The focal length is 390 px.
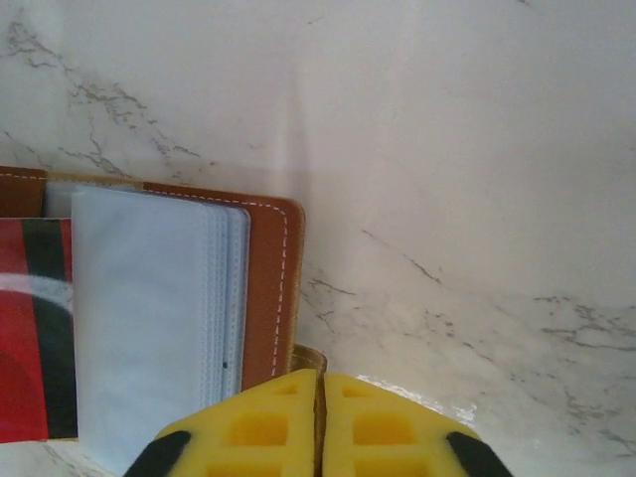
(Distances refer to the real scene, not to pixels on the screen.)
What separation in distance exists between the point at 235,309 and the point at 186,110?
0.210 ft

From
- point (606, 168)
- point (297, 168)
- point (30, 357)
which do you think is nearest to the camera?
point (606, 168)

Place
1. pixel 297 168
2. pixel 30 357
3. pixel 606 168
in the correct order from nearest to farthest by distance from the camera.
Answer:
pixel 606 168, pixel 297 168, pixel 30 357

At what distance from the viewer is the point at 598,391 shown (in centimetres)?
9.6

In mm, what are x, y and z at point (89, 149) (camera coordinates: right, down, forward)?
(-80, -32, 136)

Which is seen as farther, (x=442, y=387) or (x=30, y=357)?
(x=30, y=357)

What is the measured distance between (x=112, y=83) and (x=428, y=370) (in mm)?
135

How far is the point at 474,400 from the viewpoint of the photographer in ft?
0.346

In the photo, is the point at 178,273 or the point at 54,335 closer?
the point at 178,273

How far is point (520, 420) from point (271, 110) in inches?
4.28

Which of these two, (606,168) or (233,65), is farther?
(233,65)

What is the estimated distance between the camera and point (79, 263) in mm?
126

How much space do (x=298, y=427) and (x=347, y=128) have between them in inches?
2.98

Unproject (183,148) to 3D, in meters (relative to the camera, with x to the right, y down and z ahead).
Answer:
(-0.043, -0.030, 0.124)

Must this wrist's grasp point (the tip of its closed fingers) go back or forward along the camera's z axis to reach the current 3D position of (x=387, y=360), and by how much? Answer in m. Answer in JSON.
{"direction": "forward", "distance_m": 0.019}

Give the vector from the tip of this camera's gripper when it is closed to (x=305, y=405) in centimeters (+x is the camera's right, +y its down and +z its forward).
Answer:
(-0.3, -0.5, -2.1)

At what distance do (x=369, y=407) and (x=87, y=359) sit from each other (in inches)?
4.10

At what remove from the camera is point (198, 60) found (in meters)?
0.119

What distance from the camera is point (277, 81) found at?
4.39 inches

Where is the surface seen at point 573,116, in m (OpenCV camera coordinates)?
(0.060, -0.029, 0.090)

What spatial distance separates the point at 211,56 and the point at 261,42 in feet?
0.056

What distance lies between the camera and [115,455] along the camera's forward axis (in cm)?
13.1

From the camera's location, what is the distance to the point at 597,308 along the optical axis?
9.3 centimetres

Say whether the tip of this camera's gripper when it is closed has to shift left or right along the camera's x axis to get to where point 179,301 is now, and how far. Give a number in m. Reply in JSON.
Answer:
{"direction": "left", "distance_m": 0.040}

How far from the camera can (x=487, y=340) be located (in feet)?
0.336

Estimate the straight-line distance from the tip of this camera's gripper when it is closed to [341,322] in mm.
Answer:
26

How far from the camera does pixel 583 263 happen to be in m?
0.093
